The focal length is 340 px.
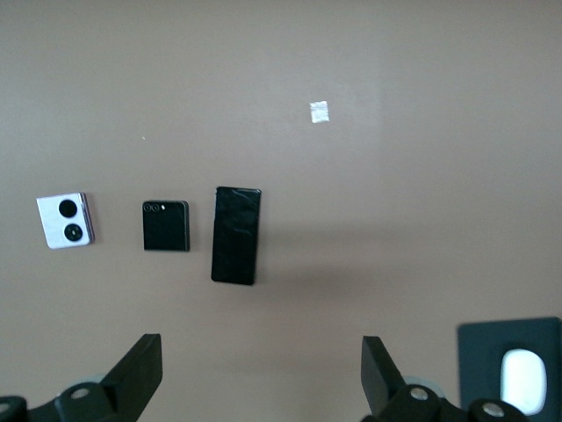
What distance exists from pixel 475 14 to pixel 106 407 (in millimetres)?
608

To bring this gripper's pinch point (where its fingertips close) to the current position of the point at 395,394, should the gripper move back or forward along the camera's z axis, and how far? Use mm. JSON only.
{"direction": "back", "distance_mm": 56}

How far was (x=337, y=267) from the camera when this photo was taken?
1.811 ft

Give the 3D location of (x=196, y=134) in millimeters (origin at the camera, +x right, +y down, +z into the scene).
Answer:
(-137, -125, 534)

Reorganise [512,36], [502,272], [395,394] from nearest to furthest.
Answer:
1. [395,394]
2. [512,36]
3. [502,272]

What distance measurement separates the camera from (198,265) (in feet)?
1.862

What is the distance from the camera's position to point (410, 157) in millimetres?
518

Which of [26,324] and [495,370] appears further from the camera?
[26,324]

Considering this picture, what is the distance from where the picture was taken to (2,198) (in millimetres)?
570

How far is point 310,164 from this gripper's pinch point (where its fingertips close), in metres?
0.395

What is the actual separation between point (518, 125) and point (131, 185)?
606 millimetres

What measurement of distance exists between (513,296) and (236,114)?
20.68 inches

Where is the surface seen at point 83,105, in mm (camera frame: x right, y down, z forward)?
(-318, -173, 537)

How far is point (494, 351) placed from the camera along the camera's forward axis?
1.821 feet

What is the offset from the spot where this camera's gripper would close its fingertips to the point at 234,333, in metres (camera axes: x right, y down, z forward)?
(-0.075, 0.141, 0.416)

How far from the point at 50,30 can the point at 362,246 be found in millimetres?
590

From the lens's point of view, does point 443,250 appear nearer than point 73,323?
Yes

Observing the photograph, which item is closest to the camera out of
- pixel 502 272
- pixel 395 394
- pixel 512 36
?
pixel 395 394

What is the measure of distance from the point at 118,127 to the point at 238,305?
347 mm

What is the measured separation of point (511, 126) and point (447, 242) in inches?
7.69

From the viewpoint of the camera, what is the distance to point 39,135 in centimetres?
54.9

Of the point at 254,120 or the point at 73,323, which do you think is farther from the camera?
the point at 73,323

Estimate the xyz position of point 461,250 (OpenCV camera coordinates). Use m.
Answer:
(0.281, 0.056, 0.535)

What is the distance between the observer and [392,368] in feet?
0.393

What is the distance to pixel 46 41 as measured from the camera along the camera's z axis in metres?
0.524

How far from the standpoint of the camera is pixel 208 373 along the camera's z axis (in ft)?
1.951

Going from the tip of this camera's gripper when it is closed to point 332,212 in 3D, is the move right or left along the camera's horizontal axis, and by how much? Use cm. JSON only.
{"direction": "right", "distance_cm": 8.7}
